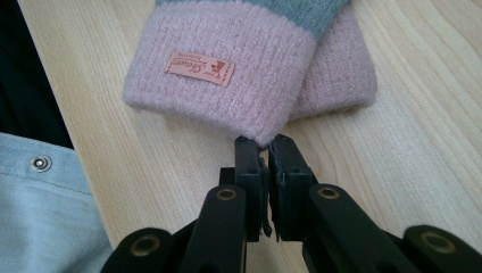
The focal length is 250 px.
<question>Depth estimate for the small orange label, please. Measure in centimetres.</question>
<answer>~11.1 centimeters</answer>
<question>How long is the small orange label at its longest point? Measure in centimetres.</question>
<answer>~3.0 centimeters</answer>
